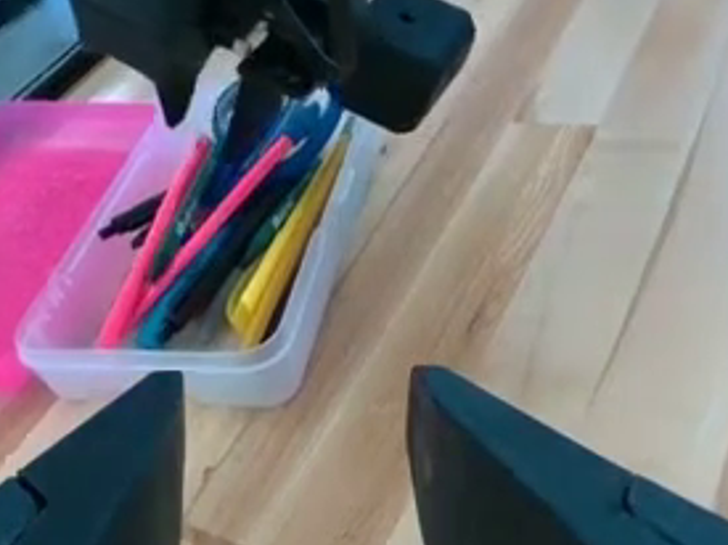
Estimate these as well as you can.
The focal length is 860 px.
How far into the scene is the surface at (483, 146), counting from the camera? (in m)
About 0.448 metres
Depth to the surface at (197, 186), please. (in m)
About 0.421 metres
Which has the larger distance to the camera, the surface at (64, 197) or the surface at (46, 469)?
The surface at (64, 197)
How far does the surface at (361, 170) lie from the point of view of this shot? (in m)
About 0.421 metres
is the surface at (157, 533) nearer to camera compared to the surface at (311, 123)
Yes
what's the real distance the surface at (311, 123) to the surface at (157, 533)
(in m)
About 0.364 metres
